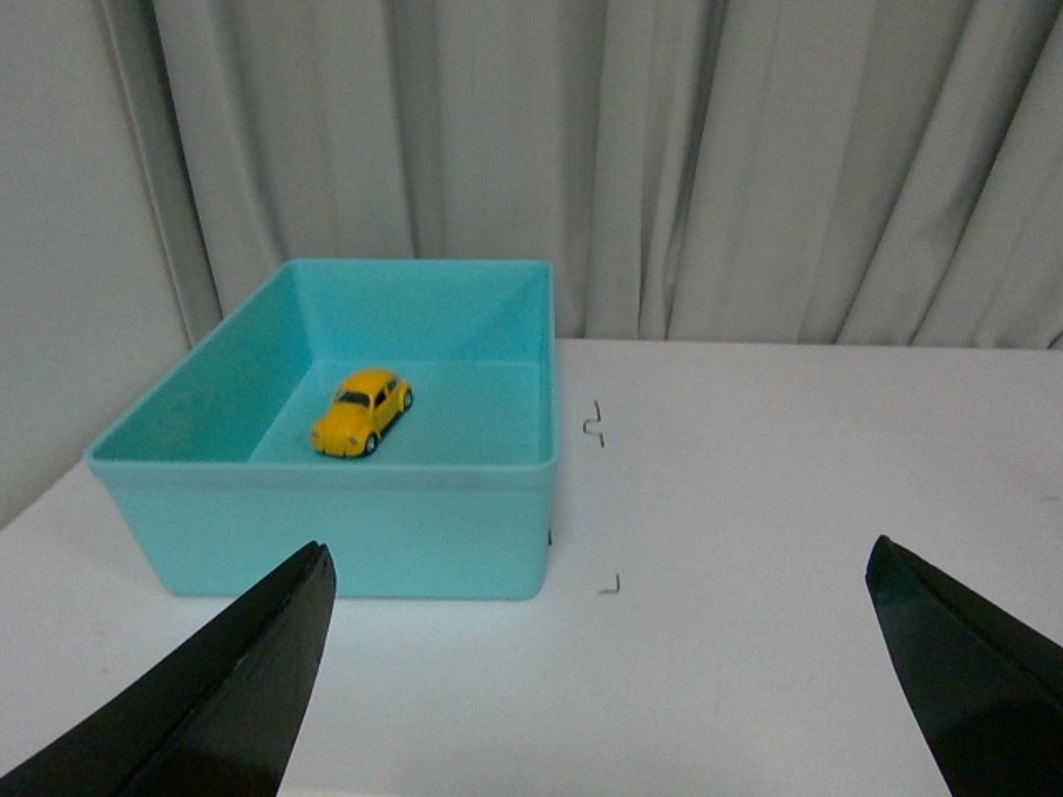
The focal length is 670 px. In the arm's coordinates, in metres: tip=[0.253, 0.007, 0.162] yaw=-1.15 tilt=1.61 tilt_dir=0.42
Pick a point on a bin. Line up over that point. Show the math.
Bin: at (500, 538)
Spot straight below the gripper: below the image
Gap right in the image ~ -0.021 m
Gap up in the image ~ 0.210 m
Image right, in the arm's axes = (cos(yaw), sin(yaw)) = (cos(-1.15), sin(-1.15)) = (0.408, -0.913)
Image up, in the arm's axes = (-sin(yaw), cos(yaw)) = (0.913, 0.408)
Move = gap right * image right + gap up * image up = -0.021 * (0.408, -0.913) + 0.210 * (0.913, 0.408) = (0.183, 0.105) m
Goal = tip + move = (0.253, 0.007) + (0.183, 0.105) = (0.436, 0.112) m
Distance to move = sqrt(0.183**2 + 0.105**2) = 0.211 m
Already lined up (within 0.02 m)? 0.211 >= 0.02, so no
